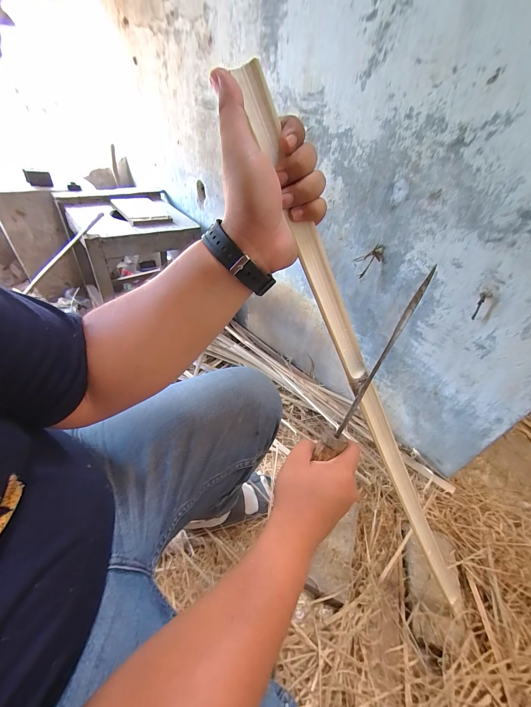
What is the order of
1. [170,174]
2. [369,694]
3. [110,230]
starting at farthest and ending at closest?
[170,174], [110,230], [369,694]

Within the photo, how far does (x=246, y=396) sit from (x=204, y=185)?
96.6 centimetres

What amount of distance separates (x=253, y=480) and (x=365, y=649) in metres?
0.369

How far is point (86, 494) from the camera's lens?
0.274 m

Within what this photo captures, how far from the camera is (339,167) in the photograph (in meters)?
0.622

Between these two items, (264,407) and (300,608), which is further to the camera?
(300,608)

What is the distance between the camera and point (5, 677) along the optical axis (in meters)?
0.179

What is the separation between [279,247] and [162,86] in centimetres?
114.6

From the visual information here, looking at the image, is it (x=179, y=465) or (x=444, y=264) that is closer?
(x=179, y=465)

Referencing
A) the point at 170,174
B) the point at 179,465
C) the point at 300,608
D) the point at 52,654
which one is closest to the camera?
the point at 52,654

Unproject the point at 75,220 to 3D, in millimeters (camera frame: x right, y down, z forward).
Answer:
(-745, -523, 1043)

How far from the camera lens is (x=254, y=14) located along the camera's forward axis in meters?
0.593

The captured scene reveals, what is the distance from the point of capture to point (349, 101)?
55.2 cm

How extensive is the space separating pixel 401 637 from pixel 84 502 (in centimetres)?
63.0

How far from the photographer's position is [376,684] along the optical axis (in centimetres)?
46.1

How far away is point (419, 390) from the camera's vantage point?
70.0 centimetres

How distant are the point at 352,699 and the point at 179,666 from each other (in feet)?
1.579

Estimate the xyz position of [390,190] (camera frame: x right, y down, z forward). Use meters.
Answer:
(0.264, -0.346, 0.563)

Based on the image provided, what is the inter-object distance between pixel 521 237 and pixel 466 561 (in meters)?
0.676

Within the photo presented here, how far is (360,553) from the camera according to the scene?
60.9 centimetres

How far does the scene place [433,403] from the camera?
0.685 meters

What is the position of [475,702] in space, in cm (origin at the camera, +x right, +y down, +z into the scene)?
(34.6, 57.6, 43.9)

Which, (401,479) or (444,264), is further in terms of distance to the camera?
(444,264)
